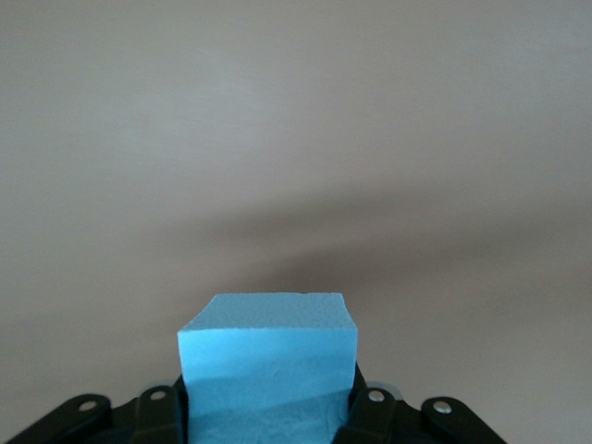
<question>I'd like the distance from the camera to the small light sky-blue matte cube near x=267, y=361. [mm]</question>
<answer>117 mm</answer>
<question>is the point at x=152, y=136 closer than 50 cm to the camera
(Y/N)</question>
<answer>Y</answer>
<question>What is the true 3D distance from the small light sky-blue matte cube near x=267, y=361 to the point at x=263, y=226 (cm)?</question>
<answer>22 cm</answer>
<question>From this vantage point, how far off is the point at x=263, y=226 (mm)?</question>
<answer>336 mm</answer>
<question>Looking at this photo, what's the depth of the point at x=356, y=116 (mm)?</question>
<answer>322 mm</answer>
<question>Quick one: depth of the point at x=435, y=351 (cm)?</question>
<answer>38 cm</answer>
